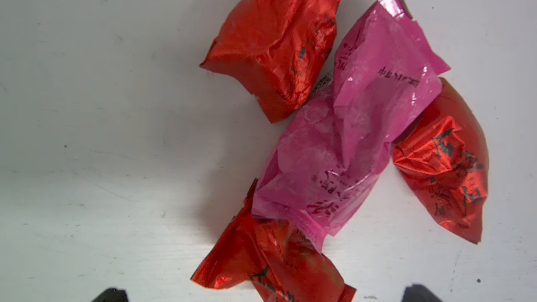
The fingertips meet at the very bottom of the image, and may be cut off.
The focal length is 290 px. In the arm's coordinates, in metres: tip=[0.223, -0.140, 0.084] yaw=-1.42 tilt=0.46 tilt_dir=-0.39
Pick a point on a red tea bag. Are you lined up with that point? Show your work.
Red tea bag: at (264, 253)
Where the gripper would land: (246, 242)
Gap right in the picture: about 0.007 m
Gap up in the picture: about -0.004 m
Picture right, in the arm's axes = (cos(yaw), sin(yaw)) = (cos(-1.42), sin(-1.42)) = (0.150, -0.989)
Picture up, in the arm's axes = (-sin(yaw), cos(yaw)) = (0.989, 0.150)
Move = gap right * picture right + gap up * picture up = 0.007 * (0.150, -0.989) + (-0.004) * (0.989, 0.150) = (-0.003, -0.008) m
New position = tip + move = (0.223, -0.140) + (-0.003, -0.008) = (0.220, -0.148) m
Distance to move = sqrt((-0.003)^2 + (-0.008)^2) = 0.009 m
Lined up (within 0.02 m)? 0.009 < 0.02, so yes
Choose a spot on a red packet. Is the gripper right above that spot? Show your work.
Red packet: at (439, 156)
Where the gripper would land: (246, 242)
Gap right in the picture: about 0.113 m
Gap up in the picture: about 0.033 m
Picture right, in the arm's axes = (cos(yaw), sin(yaw)) = (cos(-1.42), sin(-1.42)) = (0.150, -0.989)
Picture up, in the arm's axes = (-sin(yaw), cos(yaw)) = (0.989, 0.150)
Move = gap right * picture right + gap up * picture up = 0.113 * (0.150, -0.989) + 0.033 * (0.989, 0.150) = (0.050, -0.107) m
New position = tip + move = (0.223, -0.140) + (0.050, -0.107) = (0.273, -0.247) m
Distance to move = sqrt(0.050^2 + (-0.107)^2) = 0.118 m
Lined up (within 0.02 m)? 0.118 >= 0.02, so no
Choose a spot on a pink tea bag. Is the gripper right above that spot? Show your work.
Pink tea bag: at (328, 162)
Where the gripper would land: (246, 242)
Gap right in the picture: about 0.037 m
Gap up in the picture: about 0.036 m
Picture right, in the arm's axes = (cos(yaw), sin(yaw)) = (cos(-1.42), sin(-1.42)) = (0.150, -0.989)
Picture up, in the arm's axes = (-sin(yaw), cos(yaw)) = (0.989, 0.150)
Move = gap right * picture right + gap up * picture up = 0.037 * (0.150, -0.989) + 0.036 * (0.989, 0.150) = (0.041, -0.031) m
New position = tip + move = (0.223, -0.140) + (0.041, -0.031) = (0.264, -0.171) m
Distance to move = sqrt(0.041^2 + (-0.031)^2) = 0.051 m
Lined up (within 0.02 m)? 0.051 >= 0.02, so no
